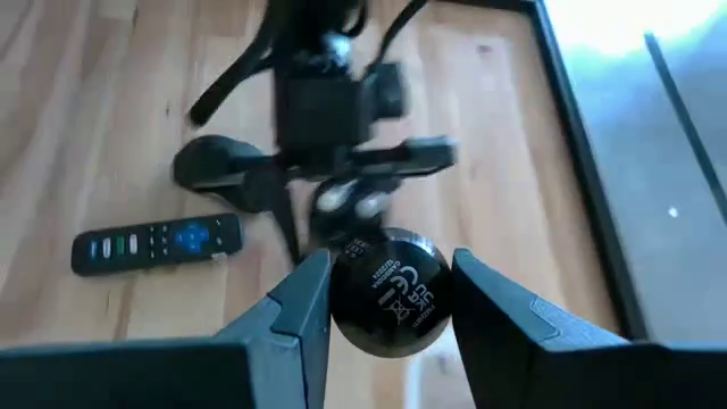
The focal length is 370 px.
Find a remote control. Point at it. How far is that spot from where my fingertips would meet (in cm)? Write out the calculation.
Where the fingertips would meet: pixel (396, 267), depth ≈ 10.9 cm
Remote control: pixel (198, 239), depth ≈ 33.7 cm
Forward = object depth - fingertip depth = 33.7 - 10.9 = 22.8 cm
Right of the fingertips ≈ -16.1 cm
Down from the fingertips ≈ 1.3 cm
Distance = √(forward² + right² + down²) = √(22.8² + (-16.1)² + 1.3²) = 27.9 cm
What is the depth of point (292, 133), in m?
0.210
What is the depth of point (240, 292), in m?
0.339
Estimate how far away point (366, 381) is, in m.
0.328
